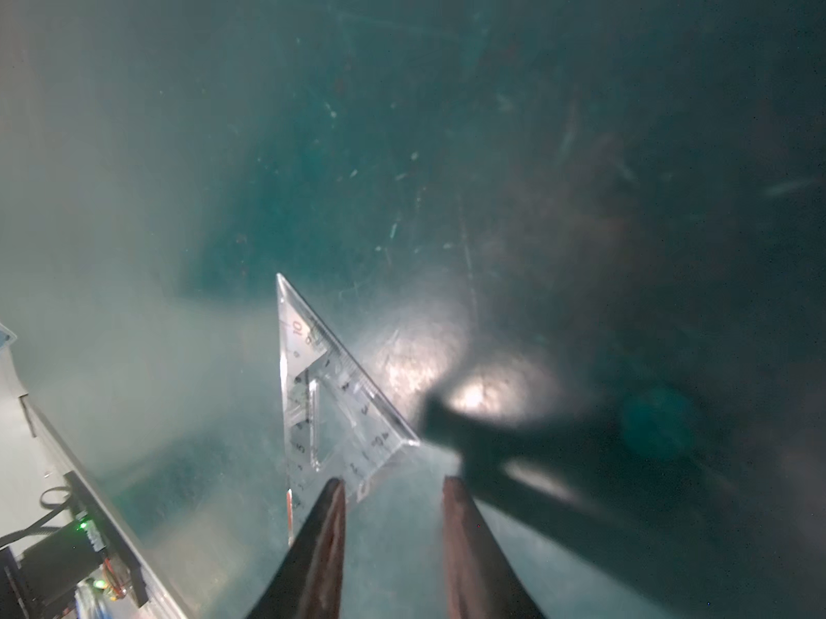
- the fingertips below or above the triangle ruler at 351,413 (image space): below
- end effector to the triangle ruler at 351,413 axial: 1 inch
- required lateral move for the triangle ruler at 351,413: left
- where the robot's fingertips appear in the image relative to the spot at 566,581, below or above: above
